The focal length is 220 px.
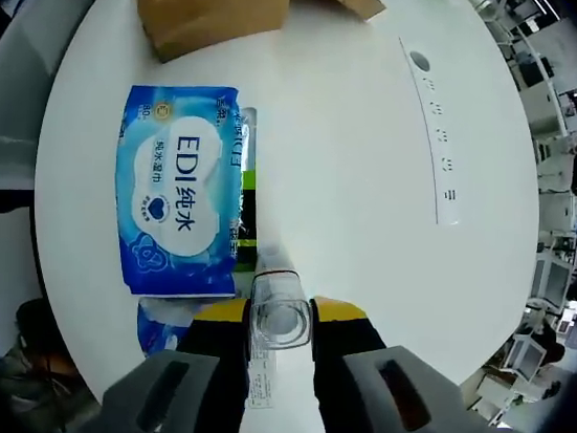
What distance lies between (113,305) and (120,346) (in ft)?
0.212

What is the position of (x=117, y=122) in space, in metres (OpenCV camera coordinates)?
(-0.193, -0.103, 0.177)

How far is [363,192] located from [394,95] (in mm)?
139

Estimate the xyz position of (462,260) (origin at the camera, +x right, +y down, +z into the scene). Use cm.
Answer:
(26.9, 7.3, 25.9)

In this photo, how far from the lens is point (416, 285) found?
24.3 cm

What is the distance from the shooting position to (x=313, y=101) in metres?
0.212

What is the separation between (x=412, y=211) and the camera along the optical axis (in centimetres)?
23.6

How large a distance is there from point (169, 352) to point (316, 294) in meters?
0.181

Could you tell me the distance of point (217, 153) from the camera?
0.526 ft

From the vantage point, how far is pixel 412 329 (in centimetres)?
24.8

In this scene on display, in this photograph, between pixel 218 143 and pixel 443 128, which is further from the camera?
pixel 443 128

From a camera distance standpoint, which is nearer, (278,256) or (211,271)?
(211,271)

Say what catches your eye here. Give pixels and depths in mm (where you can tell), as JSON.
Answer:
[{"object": "long white socket strip", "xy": [431, 128], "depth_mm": 240}, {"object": "clear bottle", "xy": [278, 322]}]

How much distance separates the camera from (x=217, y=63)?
193 mm

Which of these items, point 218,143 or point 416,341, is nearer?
point 218,143

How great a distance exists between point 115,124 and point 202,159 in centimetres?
14.2

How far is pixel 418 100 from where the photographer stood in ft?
0.772

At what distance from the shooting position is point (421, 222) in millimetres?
240
